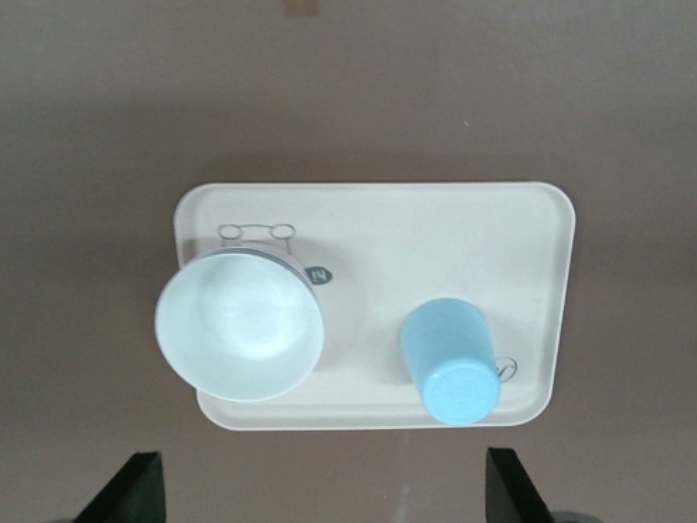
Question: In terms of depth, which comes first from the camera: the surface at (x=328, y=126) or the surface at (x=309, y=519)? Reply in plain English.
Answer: Between the surface at (x=328, y=126) and the surface at (x=309, y=519), the one that comes first in depth is the surface at (x=328, y=126).

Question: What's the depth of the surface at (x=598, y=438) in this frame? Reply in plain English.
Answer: Along the camera's viewing axis, the surface at (x=598, y=438) is 19.6 inches out.

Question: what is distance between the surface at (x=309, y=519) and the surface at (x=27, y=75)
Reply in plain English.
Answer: Measured in 3D, the distance from the surface at (x=309, y=519) to the surface at (x=27, y=75) is 17.8 inches.

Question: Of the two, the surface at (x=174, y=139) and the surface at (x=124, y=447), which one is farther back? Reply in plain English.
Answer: Depth comparison of the surface at (x=174, y=139) and the surface at (x=124, y=447): the farther is the surface at (x=124, y=447).

